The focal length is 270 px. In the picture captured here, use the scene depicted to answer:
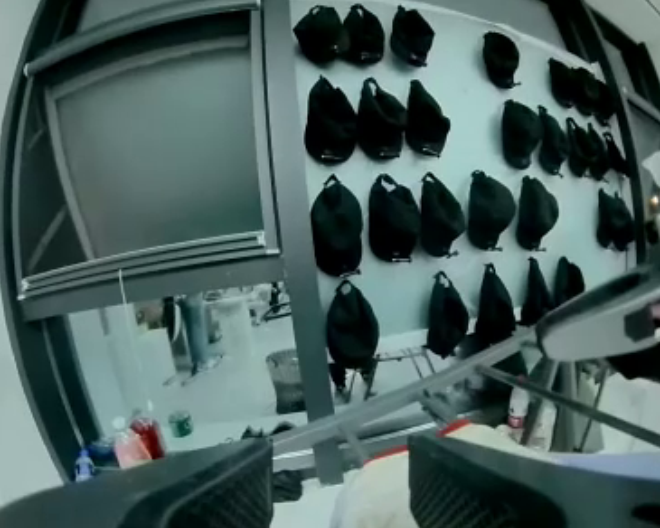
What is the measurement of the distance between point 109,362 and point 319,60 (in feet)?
4.093

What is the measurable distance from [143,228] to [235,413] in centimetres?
74.5

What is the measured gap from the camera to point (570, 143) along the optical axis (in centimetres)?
88.6

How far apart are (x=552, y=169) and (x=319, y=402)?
3.923 ft

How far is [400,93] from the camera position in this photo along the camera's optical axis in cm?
81.6

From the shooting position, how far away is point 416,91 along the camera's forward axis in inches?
30.11

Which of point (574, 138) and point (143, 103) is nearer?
point (143, 103)

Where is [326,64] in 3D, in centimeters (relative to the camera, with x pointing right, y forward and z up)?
(-1.6, 78.4, 63.9)

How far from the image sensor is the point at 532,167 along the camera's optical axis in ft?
2.889

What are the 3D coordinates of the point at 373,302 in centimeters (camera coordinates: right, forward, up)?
(13.0, 79.9, -11.6)

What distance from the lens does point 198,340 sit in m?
0.854

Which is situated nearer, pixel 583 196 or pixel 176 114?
pixel 176 114

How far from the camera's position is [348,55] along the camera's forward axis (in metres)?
0.776

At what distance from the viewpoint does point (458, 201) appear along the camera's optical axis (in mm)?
836

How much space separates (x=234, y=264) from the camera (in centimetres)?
66.2

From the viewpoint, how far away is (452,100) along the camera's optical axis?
843 millimetres

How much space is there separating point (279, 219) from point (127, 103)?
0.738m

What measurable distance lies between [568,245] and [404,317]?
801 millimetres

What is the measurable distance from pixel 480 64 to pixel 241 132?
91.9 cm

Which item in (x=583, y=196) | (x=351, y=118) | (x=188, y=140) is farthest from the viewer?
(x=583, y=196)

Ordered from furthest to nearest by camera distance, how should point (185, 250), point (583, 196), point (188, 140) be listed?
point (583, 196) → point (188, 140) → point (185, 250)

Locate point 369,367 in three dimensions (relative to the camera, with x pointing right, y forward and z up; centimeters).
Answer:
(11.7, 75.4, -30.6)
